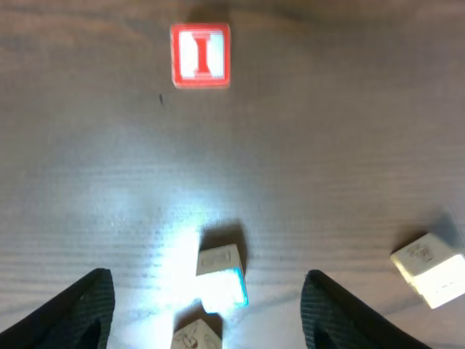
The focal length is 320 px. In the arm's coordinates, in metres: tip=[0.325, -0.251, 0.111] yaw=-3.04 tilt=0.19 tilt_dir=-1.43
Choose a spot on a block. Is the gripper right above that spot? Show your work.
Block: pixel (433, 267)
Where the gripper would land: (205, 177)
Offset right in the image ≈ 0.142 m
Offset up in the image ≈ -0.046 m
Image right, in the arm's axes = (cos(yaw), sin(yaw)) = (cos(-3.04), sin(-3.04)) = (-0.995, -0.101)
Image up, in the arm's axes = (-sin(yaw), cos(yaw)) = (0.101, -0.995)
Move = offset right × image right + offset up × image up = 0.142 × (-0.995, -0.101) + (-0.046) × (0.101, -0.995) = (-0.146, 0.031) m
Target = tip + move = (0.325, -0.251) + (-0.146, 0.031) = (0.179, -0.220) m
Length of the move = √((-0.146)² + 0.031²) = 0.149 m
Lined up (within 0.02 m)? 0.149 ≥ 0.02, so no
